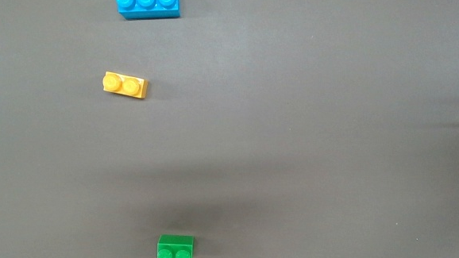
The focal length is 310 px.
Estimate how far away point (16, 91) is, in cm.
53.3
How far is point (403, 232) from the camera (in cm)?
58.7
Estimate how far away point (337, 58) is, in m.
0.529
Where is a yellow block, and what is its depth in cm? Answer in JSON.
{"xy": [115, 82], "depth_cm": 47.8}
